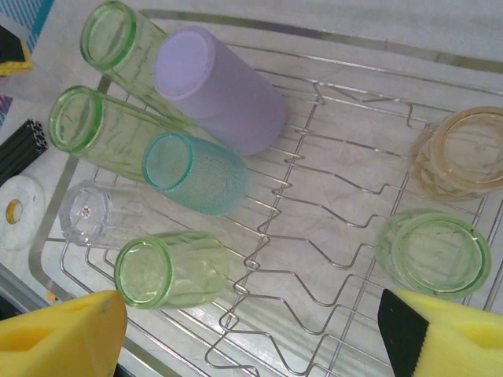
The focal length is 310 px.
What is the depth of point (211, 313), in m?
0.361
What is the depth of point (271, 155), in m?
0.365
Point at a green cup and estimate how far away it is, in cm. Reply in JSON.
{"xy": [434, 253], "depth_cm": 20.5}
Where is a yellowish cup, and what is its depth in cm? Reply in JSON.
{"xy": [464, 153], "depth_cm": 21.5}
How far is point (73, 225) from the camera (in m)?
0.311
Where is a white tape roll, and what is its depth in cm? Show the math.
Position in the image: (20, 211)
Endpoints: (22, 176), (22, 247)
Size in the image = 247 - 176 = 71 px
Actual size: about 11.9 cm
Depth = focal length * actual size / size in the image = 310 * 11.9 / 71 = 52.0 cm
